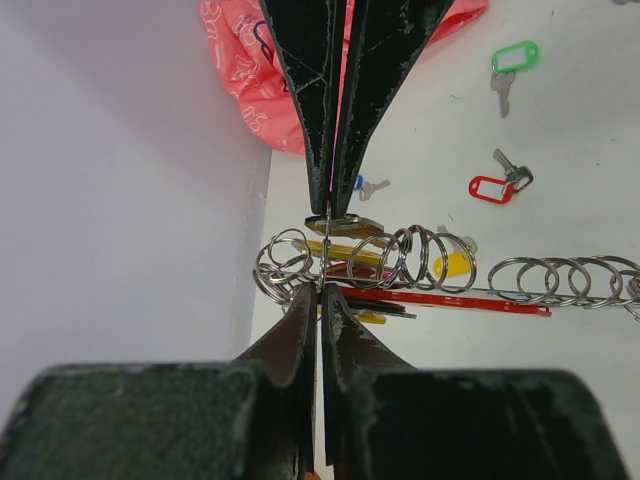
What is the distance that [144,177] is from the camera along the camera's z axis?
61.2 centimetres

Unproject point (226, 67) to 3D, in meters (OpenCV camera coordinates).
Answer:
(-0.177, -0.306, 0.691)

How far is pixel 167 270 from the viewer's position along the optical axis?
0.626 m

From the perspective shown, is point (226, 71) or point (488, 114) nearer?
point (488, 114)

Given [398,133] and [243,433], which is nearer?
[243,433]

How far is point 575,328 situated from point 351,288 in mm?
246

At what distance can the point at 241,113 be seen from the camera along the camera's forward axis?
2.398ft

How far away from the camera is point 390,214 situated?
0.476 m

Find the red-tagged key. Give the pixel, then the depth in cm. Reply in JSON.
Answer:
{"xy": [496, 186], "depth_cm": 37.2}

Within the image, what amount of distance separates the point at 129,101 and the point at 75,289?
296 mm

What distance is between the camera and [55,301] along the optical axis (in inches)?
20.76

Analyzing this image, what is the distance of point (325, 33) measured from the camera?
0.089 metres

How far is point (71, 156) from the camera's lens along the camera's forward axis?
0.550 metres

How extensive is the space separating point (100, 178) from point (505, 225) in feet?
1.797

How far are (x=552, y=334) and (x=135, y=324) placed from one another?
55.2 centimetres

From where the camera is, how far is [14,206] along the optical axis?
0.505m

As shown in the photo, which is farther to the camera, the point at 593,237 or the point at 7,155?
the point at 7,155

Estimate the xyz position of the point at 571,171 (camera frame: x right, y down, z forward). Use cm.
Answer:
(20.7, -5.7, 32.5)
